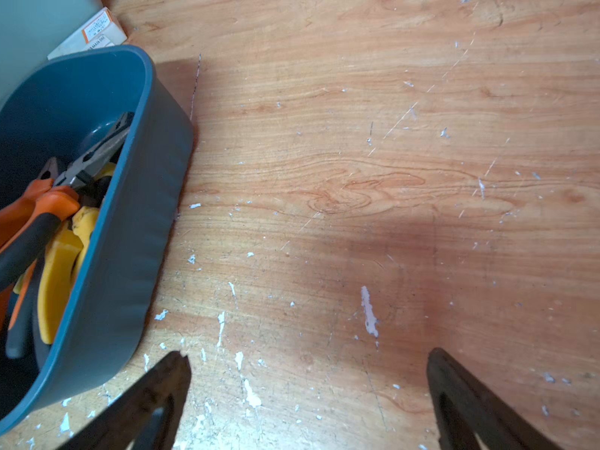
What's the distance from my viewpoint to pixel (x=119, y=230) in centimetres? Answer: The distance between the camera and pixel (x=119, y=230) comes out to 16.7cm.
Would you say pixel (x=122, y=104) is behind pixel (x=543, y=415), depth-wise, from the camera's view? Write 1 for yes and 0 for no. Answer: 1
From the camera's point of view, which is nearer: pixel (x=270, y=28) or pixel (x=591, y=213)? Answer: Measured from the camera, the closer of pixel (x=270, y=28) and pixel (x=591, y=213) is pixel (x=591, y=213).
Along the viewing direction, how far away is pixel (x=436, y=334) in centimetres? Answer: Relative to the camera, pixel (x=436, y=334) sits at a depth of 14.5cm.
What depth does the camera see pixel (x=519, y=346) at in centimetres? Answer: From the viewpoint of this photo, pixel (x=519, y=346) is 13.4cm away.
